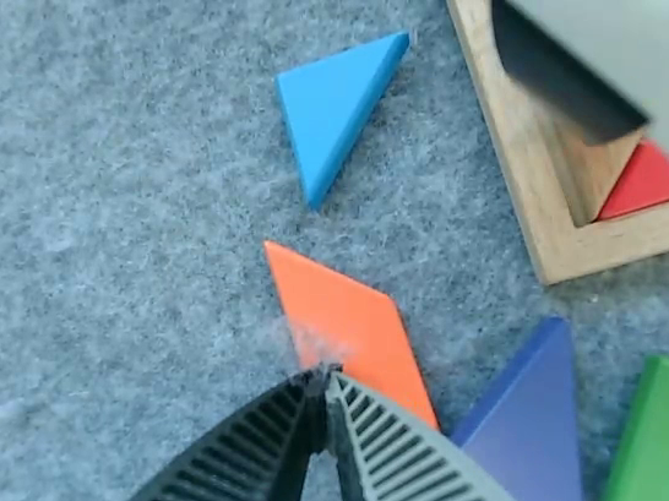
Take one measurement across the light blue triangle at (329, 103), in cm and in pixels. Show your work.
Actual size ≈ 2.5 cm
Opposite edges: (277, 74), (365, 123)
Apparent size = √((365 - 277)² + (123 - 74)²) = 101 px
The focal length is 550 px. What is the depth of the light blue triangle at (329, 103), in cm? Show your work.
Distance = focal length × actual size / apparent size = 550 × 2.5 / 101 = 13.6 cm
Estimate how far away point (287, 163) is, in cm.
14.3
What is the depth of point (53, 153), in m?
0.154
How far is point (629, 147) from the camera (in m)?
0.122
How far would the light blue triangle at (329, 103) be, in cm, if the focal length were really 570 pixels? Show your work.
Distance = focal length × actual size / apparent size = 570 × 2.5 / 101 = 14.1 cm
